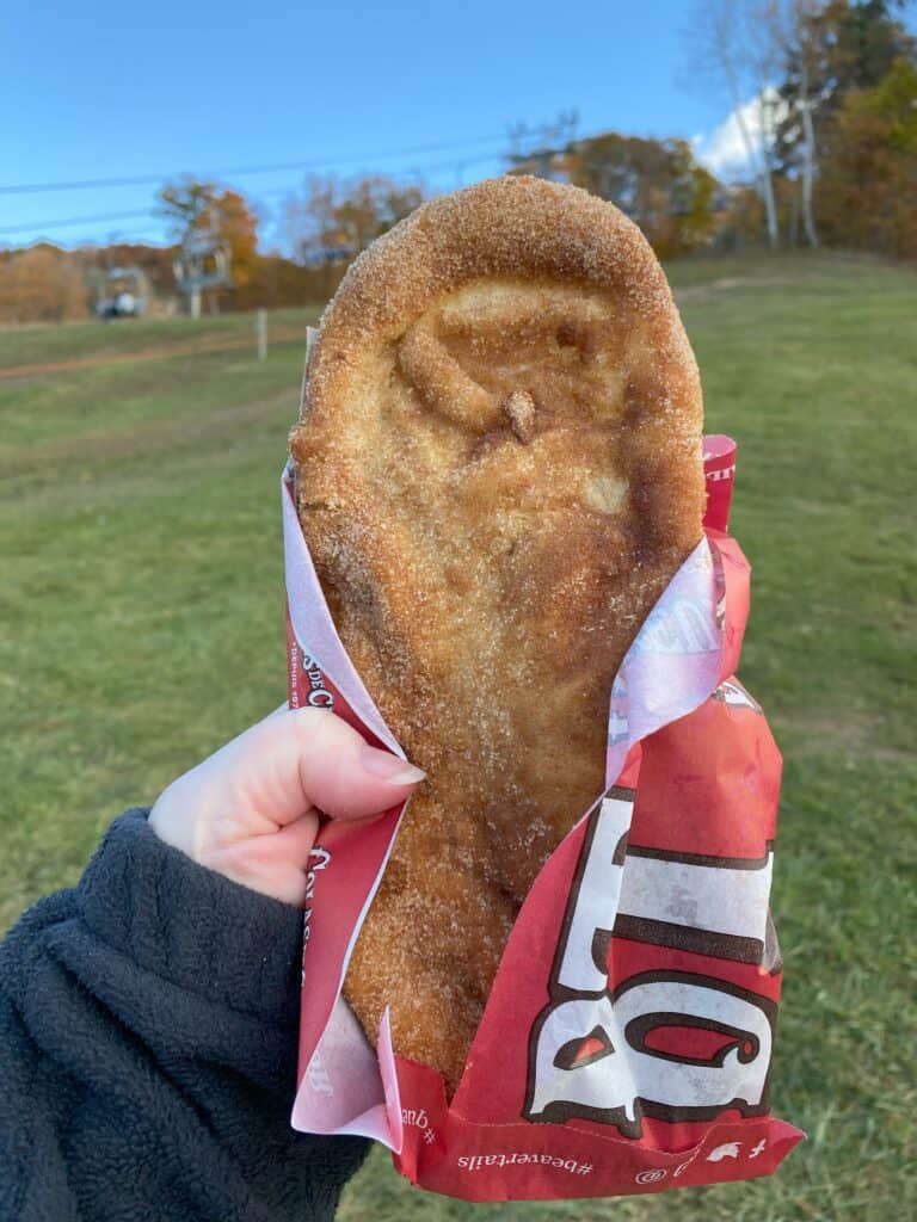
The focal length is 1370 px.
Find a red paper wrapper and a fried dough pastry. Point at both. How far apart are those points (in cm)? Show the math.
Red paper wrapper: pixel (589, 931), depth: about 33.6 cm
Fried dough pastry: pixel (490, 551), depth: about 36.6 cm
Offset across the image: about 9.7 cm
Depth offset = 36.6 - 33.6 = 3.0 cm
Straight-line distance = sqrt(offset across the image^2 + depth offset^2) = sqrt(9.7^2 + 3.0^2) = 10.2 cm
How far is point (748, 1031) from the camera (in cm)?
34.8
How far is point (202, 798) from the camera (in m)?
0.374
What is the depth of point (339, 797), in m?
0.365
